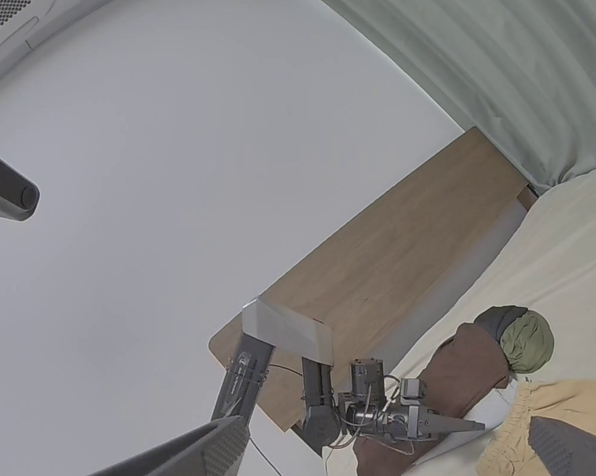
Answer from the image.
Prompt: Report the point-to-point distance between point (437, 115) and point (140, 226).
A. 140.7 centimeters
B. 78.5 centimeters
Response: A

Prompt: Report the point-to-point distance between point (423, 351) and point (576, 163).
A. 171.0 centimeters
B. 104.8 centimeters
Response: B

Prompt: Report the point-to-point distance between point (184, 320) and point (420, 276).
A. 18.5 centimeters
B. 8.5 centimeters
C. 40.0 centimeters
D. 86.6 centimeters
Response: D

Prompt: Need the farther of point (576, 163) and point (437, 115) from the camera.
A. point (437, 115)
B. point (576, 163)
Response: A

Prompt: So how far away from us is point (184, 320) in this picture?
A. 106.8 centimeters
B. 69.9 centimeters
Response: A

